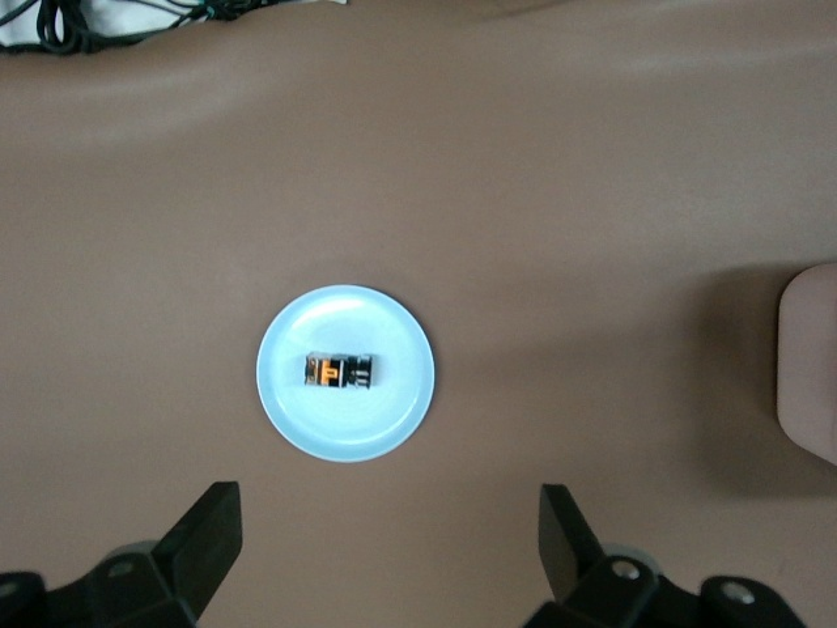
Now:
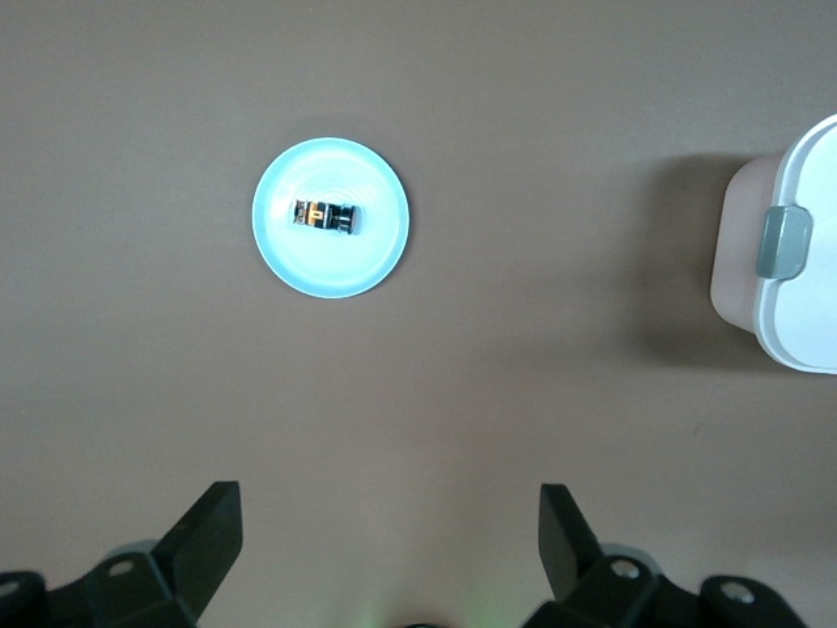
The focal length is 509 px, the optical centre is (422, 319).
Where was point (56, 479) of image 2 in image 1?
out of view
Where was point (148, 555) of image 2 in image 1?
on the gripper
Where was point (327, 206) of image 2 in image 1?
[342, 362]
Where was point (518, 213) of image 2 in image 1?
[553, 347]
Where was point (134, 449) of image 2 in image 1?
out of view
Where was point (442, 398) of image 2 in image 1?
[487, 560]
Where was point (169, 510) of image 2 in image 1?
out of view
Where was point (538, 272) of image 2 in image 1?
[581, 409]
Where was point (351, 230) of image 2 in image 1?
[370, 384]
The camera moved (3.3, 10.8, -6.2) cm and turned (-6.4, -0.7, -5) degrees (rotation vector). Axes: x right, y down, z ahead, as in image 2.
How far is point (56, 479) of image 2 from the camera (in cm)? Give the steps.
Match in image 1: out of view, so can't triangulate
Estimated depth ~ 68.1 cm
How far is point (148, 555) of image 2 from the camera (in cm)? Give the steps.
Match in image 1: it moves with the camera, so can't triangulate
Estimated depth ~ 11.1 cm
